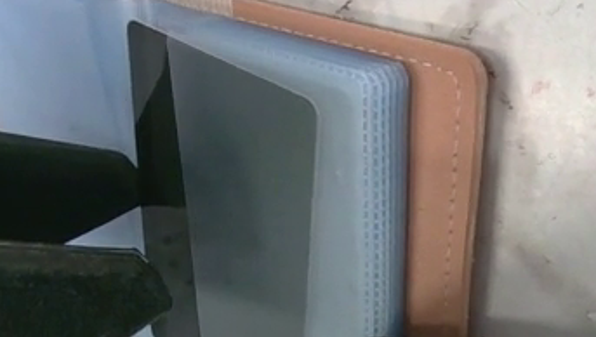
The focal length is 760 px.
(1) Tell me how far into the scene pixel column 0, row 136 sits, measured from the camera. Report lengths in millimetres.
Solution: About 180 mm
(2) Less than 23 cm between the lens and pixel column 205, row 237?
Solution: Yes
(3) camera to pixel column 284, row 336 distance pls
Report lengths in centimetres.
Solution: About 16.8 cm
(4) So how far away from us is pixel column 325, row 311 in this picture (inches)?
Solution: About 6.1 in
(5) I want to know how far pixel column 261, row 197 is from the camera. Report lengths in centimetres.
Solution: About 15.9 cm
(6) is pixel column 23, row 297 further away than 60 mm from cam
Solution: Yes
